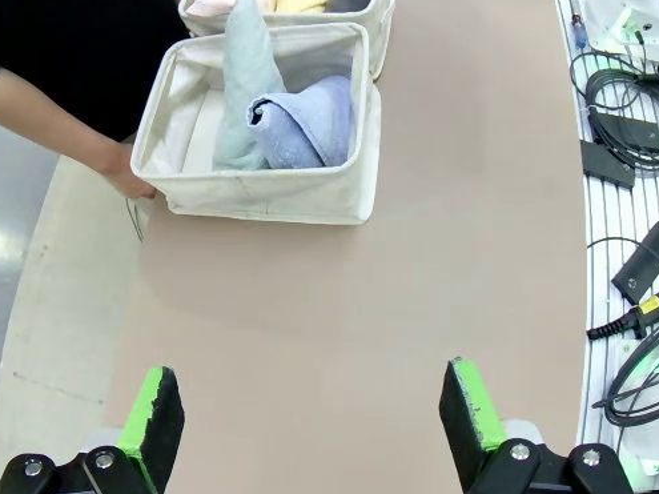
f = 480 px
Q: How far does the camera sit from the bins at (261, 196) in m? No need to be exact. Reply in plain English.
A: Along the camera's viewing axis, the bins at (261, 196) are 0.56 m out.
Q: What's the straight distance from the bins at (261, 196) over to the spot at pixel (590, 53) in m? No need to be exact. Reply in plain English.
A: Going straight from the bins at (261, 196) to the spot at pixel (590, 53) covers 0.75 m.
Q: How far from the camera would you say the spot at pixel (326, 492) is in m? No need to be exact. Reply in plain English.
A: The depth at the spot at pixel (326, 492) is 0.51 m.
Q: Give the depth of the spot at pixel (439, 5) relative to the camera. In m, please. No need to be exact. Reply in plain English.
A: The spot at pixel (439, 5) sits 0.72 m from the camera.
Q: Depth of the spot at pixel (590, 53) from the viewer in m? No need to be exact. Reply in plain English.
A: From the viewpoint of this photo, the spot at pixel (590, 53) is 0.83 m away.
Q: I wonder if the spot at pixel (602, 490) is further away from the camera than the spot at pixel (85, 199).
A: No
